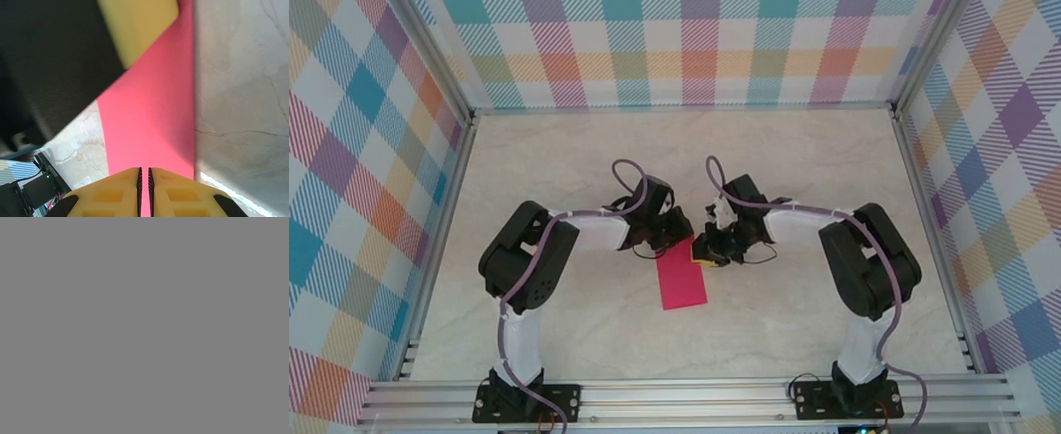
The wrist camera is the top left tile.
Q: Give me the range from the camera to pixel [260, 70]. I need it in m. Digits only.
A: 0.062
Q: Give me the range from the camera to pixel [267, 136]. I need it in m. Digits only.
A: 0.068
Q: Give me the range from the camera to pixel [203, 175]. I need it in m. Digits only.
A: 0.098
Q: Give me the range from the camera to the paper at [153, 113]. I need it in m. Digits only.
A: 0.109
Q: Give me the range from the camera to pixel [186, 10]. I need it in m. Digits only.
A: 0.073
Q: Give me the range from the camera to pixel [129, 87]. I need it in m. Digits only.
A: 0.117
